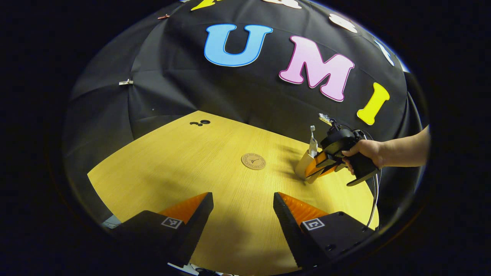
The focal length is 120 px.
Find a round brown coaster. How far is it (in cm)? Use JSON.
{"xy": [253, 161], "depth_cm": 42.7}
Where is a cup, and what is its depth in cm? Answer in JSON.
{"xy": [303, 165], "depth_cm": 39.2}
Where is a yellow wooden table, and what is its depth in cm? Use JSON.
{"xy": [172, 161], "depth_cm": 32.8}
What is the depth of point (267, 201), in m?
0.286
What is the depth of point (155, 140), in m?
0.378
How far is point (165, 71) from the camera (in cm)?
47.2
